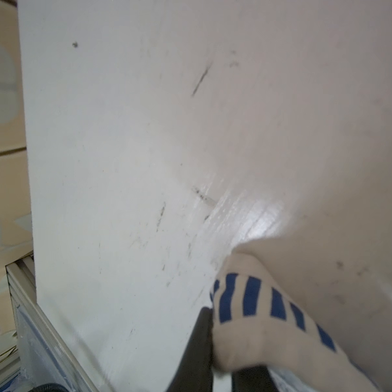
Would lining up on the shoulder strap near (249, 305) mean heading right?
Yes.
